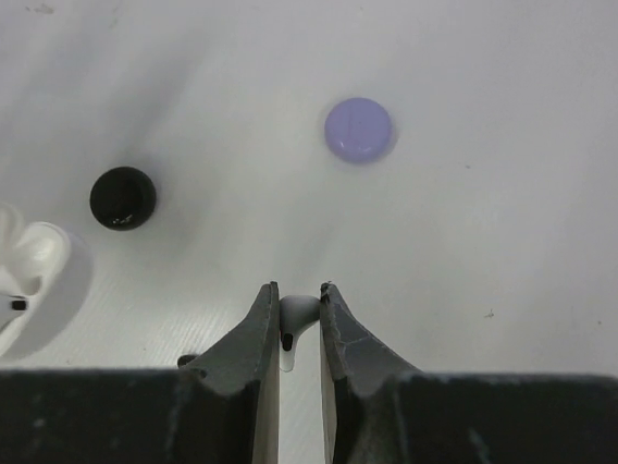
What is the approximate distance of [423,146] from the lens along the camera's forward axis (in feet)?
1.05

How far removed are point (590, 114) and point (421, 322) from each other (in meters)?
0.20

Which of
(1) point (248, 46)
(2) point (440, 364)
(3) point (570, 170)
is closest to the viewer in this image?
(2) point (440, 364)

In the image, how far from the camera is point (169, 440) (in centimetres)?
3.2

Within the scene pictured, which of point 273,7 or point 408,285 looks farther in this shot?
point 273,7

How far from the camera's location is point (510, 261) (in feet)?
0.97

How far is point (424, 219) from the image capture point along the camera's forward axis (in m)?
0.31

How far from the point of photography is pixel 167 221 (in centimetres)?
32.2

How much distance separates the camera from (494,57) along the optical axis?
0.33 metres

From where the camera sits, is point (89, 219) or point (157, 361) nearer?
point (157, 361)

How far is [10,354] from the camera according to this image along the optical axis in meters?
0.13

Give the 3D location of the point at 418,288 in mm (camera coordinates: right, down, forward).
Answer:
(76, 39, 295)

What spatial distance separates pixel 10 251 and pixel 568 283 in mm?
315

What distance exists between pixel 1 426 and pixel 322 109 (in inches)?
12.76

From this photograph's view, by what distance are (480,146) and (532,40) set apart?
3.93 inches

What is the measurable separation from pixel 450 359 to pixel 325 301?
0.19 meters

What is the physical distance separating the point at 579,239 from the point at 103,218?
338 mm

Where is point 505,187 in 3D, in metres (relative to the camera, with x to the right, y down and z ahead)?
(0.142, -0.032, 0.308)

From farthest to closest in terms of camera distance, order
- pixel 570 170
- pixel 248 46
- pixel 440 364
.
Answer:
pixel 248 46
pixel 570 170
pixel 440 364

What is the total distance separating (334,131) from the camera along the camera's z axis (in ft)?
1.02

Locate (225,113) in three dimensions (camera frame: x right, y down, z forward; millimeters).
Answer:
(-66, -94, 340)

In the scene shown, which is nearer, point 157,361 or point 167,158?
point 157,361

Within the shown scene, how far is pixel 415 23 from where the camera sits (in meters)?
0.35
